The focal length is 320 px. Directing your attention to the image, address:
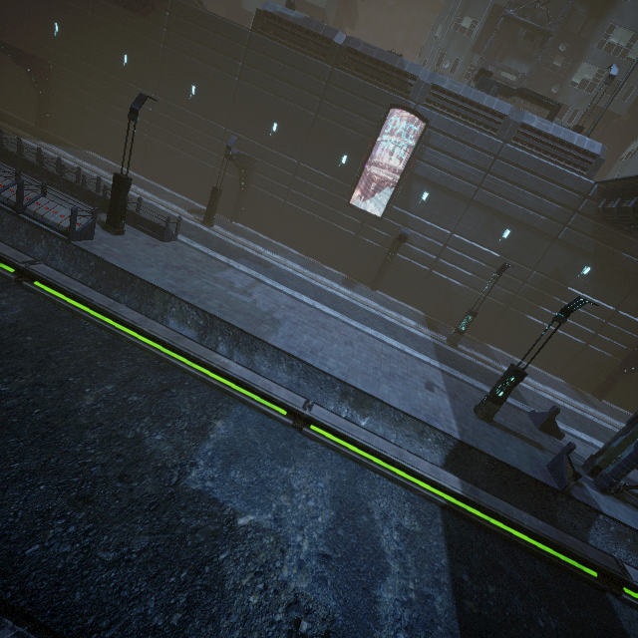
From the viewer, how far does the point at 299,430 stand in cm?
969

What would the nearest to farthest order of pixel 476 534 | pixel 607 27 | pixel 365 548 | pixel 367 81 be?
pixel 365 548 → pixel 476 534 → pixel 367 81 → pixel 607 27

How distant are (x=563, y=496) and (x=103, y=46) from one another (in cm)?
3773

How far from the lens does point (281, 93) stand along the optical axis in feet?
71.4

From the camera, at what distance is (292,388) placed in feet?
35.6

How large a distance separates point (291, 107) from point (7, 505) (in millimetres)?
24415

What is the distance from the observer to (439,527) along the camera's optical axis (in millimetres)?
8617

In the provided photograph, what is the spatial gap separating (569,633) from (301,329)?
1117cm

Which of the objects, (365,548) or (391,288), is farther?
(391,288)

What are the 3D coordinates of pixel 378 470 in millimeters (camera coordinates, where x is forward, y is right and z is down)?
(9359, 1740, 4431)

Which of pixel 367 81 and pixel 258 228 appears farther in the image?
pixel 258 228

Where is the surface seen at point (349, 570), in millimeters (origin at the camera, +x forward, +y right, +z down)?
(6695, 638, 5283)

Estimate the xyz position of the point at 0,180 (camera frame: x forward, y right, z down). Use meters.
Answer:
(12.44, -12.42, -5.38)

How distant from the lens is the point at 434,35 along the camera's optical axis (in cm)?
3250

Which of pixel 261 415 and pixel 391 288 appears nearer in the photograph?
pixel 261 415

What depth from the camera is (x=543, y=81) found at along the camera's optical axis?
29.5 meters

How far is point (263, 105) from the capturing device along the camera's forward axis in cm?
2228

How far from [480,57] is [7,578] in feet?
130

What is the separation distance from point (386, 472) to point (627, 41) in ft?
137

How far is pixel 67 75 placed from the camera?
2458 cm

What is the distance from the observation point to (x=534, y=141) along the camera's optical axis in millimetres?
19797

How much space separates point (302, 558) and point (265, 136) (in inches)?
974

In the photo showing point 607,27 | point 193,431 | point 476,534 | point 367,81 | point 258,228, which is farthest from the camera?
point 607,27
